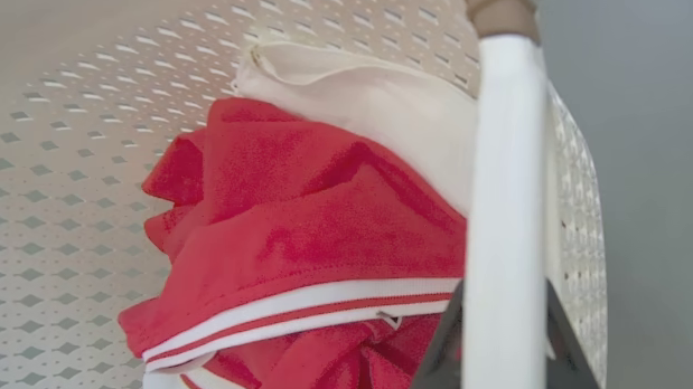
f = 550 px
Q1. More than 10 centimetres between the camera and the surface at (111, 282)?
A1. yep

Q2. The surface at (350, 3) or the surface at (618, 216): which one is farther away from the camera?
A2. surface at (618, 216)

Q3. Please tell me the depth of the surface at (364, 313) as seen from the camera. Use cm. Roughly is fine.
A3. 18

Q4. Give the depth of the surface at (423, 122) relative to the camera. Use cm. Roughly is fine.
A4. 20

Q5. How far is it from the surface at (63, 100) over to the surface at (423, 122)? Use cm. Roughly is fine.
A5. 16

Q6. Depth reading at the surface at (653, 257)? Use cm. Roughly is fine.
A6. 24

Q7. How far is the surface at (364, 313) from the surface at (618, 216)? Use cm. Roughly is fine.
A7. 15

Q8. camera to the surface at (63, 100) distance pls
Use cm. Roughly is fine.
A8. 27

